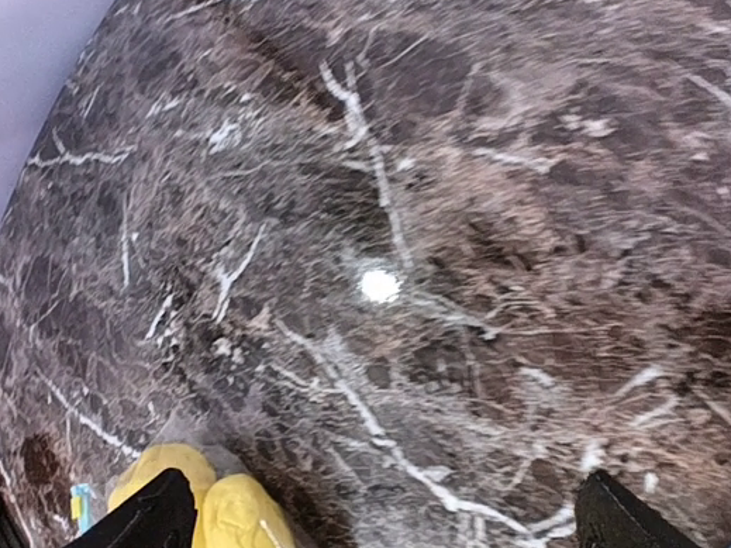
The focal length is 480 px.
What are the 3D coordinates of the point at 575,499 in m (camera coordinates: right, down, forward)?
(0.095, 0.104, 0.190)

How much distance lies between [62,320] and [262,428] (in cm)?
26.5

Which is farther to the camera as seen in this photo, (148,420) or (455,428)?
(148,420)

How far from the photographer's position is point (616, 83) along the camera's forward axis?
22.4 centimetres

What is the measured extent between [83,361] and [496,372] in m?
0.342

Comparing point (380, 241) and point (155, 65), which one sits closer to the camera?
point (380, 241)

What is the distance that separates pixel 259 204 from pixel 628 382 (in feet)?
0.794

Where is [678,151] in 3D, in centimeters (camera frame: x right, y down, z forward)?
(15.7, -6.1, 20.2)

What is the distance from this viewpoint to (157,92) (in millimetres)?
411

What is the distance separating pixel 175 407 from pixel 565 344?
0.251 m

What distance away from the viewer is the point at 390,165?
0.898 ft

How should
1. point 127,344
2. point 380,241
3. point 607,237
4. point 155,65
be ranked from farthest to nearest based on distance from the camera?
1. point 155,65
2. point 127,344
3. point 380,241
4. point 607,237

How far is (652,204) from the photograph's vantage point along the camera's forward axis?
204mm

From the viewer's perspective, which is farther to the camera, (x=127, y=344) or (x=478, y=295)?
(x=127, y=344)

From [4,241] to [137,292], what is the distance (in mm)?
344

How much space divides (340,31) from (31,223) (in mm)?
430

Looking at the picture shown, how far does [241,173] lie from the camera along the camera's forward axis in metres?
0.327

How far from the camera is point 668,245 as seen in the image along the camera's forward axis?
197 millimetres

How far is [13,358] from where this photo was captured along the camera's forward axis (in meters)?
0.438

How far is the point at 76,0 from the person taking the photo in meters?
0.541

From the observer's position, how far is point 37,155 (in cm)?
52.3

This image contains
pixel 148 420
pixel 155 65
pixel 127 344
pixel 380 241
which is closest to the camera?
pixel 380 241

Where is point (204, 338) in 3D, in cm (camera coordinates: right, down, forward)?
(-10.6, 4.3, 30.7)
